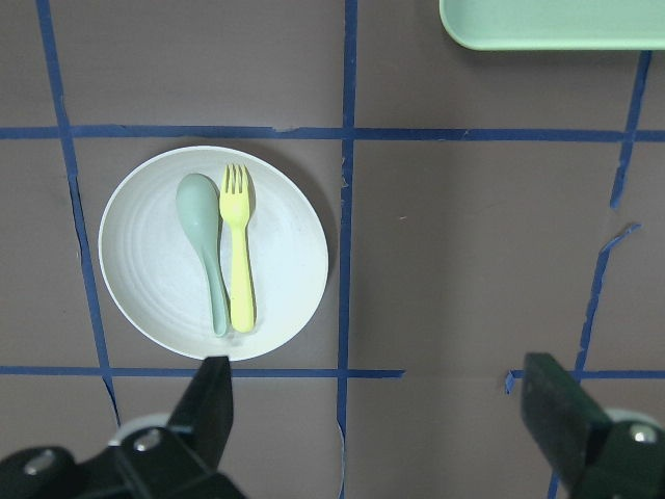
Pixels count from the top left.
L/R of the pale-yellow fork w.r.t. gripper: left
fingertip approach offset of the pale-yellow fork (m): 0.270
